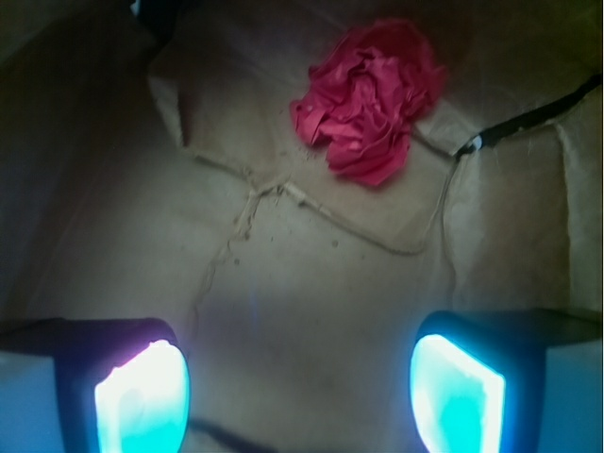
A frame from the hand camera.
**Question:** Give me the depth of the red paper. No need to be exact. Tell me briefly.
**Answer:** Maybe 12 cm.

